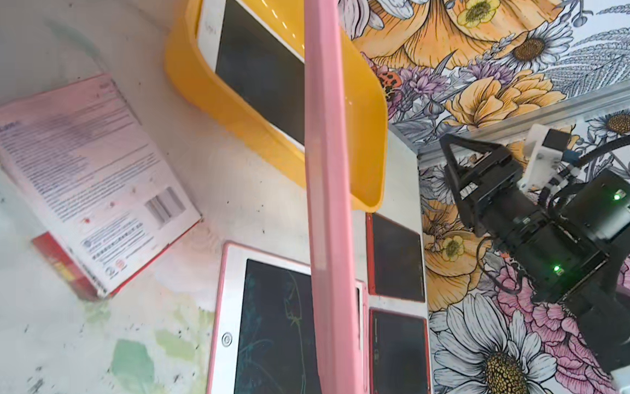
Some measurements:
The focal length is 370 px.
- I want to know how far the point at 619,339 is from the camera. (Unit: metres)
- approx. 0.304 m
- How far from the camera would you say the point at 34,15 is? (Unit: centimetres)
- approx. 32.6 cm
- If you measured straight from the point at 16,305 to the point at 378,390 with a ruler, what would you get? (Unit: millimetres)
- approx. 481 mm
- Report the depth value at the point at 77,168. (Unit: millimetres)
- approx. 285 mm
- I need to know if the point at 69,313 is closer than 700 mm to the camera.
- yes
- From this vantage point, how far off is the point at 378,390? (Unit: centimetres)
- approx. 57.1 cm
